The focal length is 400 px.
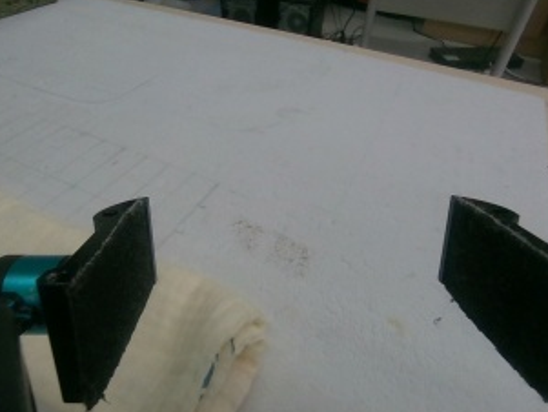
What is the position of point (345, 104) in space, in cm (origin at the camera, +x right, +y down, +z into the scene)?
(6.1, -8.7, 34.2)

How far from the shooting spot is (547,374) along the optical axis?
0.075m

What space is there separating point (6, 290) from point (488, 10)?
1975mm

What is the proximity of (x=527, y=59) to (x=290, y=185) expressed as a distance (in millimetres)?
2467

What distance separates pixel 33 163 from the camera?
257 mm

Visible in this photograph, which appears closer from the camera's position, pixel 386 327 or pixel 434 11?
pixel 386 327

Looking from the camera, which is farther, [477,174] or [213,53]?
[213,53]

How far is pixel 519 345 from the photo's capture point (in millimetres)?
82

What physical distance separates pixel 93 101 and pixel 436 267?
0.286 m

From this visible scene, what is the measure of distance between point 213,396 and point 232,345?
0.018m

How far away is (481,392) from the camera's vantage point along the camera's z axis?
0.166 meters

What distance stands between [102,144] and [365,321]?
0.211m

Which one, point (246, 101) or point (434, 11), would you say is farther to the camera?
point (434, 11)

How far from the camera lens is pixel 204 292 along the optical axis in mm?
169

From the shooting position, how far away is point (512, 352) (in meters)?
0.084

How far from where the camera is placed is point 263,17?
66.30 inches

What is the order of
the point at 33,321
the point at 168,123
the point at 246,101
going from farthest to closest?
the point at 246,101, the point at 168,123, the point at 33,321

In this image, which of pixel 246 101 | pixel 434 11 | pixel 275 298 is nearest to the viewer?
pixel 275 298

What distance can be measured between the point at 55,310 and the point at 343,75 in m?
0.365

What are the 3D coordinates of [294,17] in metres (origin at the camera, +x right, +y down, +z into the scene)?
(0.084, -0.803, 1.686)

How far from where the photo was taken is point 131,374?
5.96 inches

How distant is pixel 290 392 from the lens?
0.526ft

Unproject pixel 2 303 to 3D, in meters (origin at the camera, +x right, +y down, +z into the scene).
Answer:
(-0.048, 0.017, 0.067)
